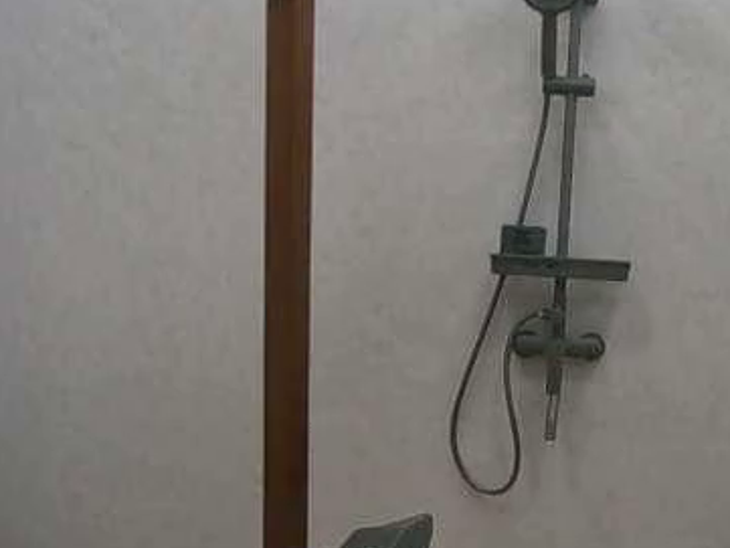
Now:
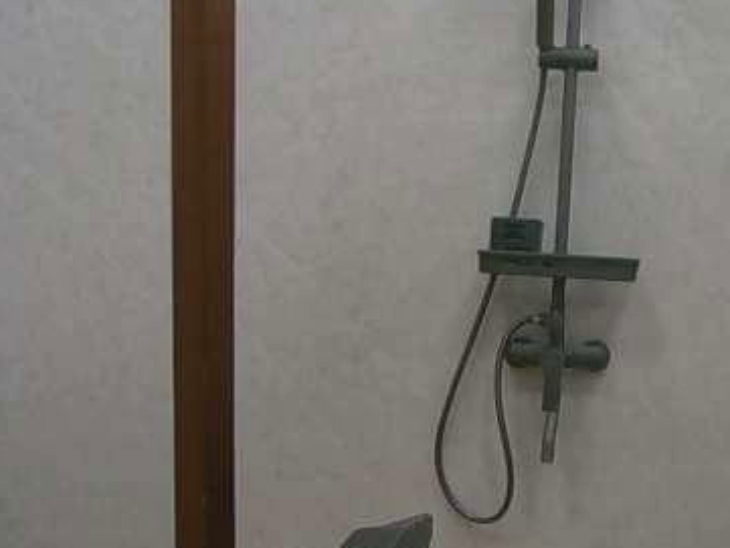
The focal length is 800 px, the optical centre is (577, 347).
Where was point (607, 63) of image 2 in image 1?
[603, 89]
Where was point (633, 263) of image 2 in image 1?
[626, 265]
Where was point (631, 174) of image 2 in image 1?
[624, 187]
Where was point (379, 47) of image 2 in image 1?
[402, 74]
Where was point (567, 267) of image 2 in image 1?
[567, 269]
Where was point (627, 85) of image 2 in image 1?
[621, 109]
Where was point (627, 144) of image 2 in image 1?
[621, 160]
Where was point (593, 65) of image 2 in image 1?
[591, 92]
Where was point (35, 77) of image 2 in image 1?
[97, 100]
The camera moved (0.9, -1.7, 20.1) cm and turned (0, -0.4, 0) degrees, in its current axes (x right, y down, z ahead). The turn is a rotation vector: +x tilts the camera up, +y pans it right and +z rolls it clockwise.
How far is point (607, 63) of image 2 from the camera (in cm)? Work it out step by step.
In image 1: (603, 89)
Lens distortion: small
Corrected for the turn = (603, 89) rotated by (0, 0.4, 0) degrees = (609, 89)
Shift in y = 89 − 63 = 26 px
Pixels from centre = 89 − 347 = -258 px
Depth = (focal length × move down − pixels from centre × move ahead) / shift = (800 × (-1.7) − (-258) × 20.1) / 26 = (-1360 − (-5185.8)) / 26 = 3825.8 / 26 = 147.1 cm
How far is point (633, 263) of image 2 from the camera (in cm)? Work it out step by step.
In image 1: (626, 265)
Lens distortion: small
Corrected for the turn = (626, 265) rotated by (0, 0.4, 0) degrees = (632, 265)
Shift in y = 265 − 263 = 2 px, too small to triangulate
Depth by eye ≈ 139.1 cm
